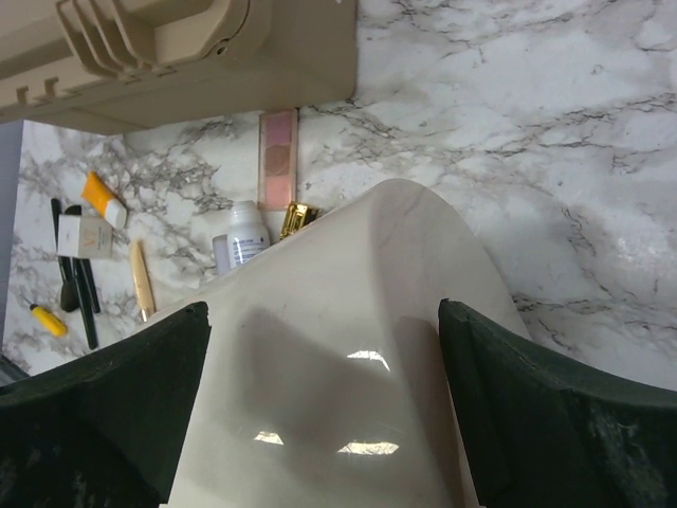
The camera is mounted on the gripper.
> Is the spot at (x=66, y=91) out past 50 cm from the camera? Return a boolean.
false
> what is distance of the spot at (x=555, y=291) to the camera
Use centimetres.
31.5 cm, roughly.
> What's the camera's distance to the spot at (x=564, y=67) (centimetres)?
Roughly 31.1 cm.
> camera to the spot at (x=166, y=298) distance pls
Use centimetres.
About 54.4 cm.
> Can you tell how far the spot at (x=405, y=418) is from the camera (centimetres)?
Approximately 11.8 cm.
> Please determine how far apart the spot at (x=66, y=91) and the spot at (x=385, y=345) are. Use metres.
I'd say 0.346 m.
